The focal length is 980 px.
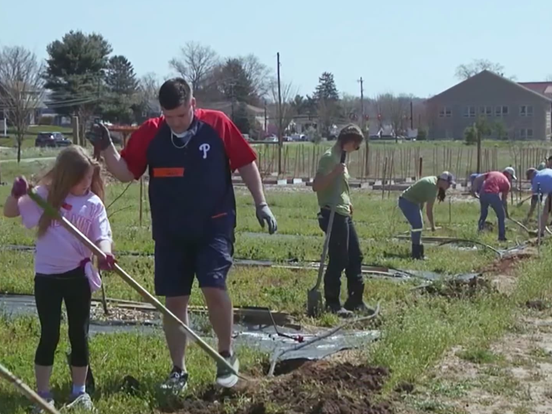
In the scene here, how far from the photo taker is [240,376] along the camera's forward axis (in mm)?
6013

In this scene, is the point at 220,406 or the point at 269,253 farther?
the point at 269,253

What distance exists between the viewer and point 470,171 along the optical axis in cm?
4377

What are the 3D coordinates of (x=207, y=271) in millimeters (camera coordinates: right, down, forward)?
(-407, 383, 5785)

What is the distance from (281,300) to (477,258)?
531 cm

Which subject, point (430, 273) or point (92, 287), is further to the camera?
point (430, 273)

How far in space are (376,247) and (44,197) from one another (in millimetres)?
10402

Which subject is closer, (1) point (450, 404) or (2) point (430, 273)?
(1) point (450, 404)

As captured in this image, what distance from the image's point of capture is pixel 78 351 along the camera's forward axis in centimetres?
550

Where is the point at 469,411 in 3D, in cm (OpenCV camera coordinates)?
(113, 120, 581)

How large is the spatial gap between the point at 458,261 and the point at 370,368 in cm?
784

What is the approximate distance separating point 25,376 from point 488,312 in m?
4.34

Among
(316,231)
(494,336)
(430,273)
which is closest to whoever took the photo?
(494,336)

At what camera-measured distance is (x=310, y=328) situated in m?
8.61

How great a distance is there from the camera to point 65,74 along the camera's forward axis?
66.3m

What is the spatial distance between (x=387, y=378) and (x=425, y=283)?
5088 mm

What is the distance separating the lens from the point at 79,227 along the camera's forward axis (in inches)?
216

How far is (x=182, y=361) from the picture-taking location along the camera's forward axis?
600 centimetres

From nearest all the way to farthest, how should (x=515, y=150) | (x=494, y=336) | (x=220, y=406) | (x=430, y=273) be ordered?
(x=220, y=406) < (x=494, y=336) < (x=430, y=273) < (x=515, y=150)

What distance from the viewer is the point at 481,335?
7881 mm

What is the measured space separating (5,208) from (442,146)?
57750 millimetres

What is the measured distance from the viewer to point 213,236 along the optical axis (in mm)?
5843

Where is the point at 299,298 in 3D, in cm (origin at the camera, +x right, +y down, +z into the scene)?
(23, 92, 985)
